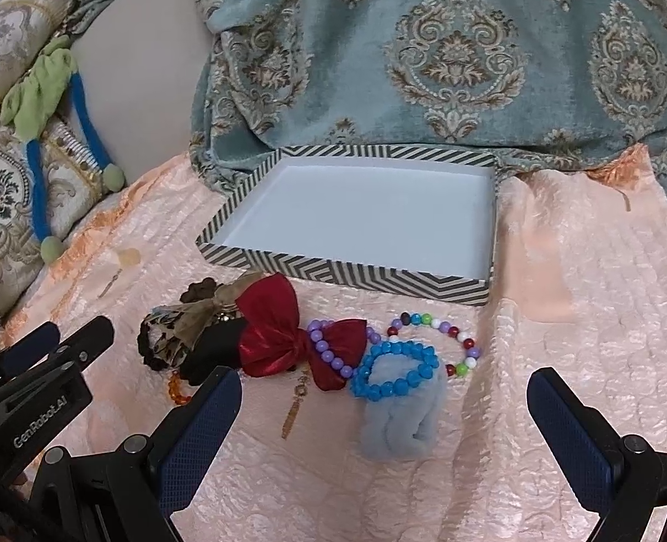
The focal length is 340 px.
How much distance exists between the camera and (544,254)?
0.315 m

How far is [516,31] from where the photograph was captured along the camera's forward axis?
343 mm

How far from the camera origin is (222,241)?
0.427 m

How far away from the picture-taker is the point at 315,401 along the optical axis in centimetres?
25.2

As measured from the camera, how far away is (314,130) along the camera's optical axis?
0.525 metres

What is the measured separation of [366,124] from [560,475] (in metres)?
0.500

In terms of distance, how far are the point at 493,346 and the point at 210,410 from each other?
0.709 ft

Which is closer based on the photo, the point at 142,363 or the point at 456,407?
the point at 456,407

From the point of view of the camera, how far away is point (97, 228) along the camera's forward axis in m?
0.529

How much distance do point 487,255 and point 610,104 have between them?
1.191 ft

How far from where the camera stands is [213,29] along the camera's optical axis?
0.438m

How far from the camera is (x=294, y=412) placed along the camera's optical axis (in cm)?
24.8

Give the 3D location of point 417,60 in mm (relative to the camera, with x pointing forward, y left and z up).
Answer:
(420, -113, 311)

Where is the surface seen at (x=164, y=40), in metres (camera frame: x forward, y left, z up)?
(0.522, 0.369, 0.471)

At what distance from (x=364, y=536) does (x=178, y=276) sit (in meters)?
0.353

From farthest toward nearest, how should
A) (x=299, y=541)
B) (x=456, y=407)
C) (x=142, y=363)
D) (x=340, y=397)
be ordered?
(x=142, y=363)
(x=340, y=397)
(x=456, y=407)
(x=299, y=541)

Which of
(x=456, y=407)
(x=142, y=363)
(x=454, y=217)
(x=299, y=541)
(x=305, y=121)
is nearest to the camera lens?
(x=299, y=541)

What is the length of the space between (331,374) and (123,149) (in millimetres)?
825

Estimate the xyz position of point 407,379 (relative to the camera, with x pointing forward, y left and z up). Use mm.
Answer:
(202, -45, -69)

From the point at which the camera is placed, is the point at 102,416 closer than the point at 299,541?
No

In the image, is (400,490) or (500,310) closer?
(400,490)

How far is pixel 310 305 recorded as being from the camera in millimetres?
329

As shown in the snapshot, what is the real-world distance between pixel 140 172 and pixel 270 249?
23.96 inches
